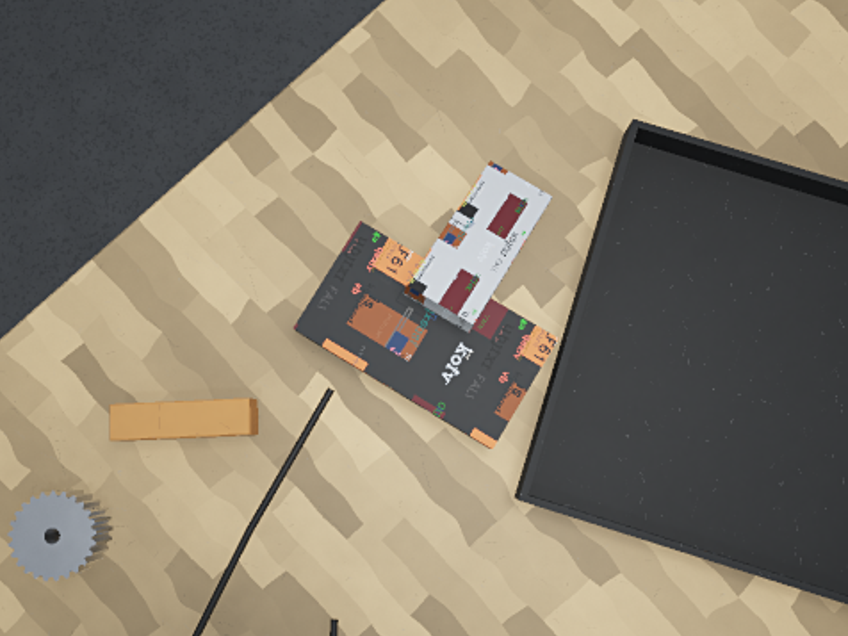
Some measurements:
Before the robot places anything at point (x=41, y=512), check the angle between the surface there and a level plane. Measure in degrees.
0 degrees
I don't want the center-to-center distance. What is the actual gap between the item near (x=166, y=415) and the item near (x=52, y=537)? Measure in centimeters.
3.6 centimeters
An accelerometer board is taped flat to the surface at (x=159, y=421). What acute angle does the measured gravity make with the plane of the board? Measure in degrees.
90 degrees
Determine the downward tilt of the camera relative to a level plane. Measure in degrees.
81 degrees
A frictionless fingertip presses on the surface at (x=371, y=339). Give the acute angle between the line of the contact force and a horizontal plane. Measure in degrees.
90 degrees
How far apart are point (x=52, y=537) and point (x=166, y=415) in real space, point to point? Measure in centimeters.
9.7 centimeters
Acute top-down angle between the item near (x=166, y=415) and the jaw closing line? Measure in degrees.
3 degrees
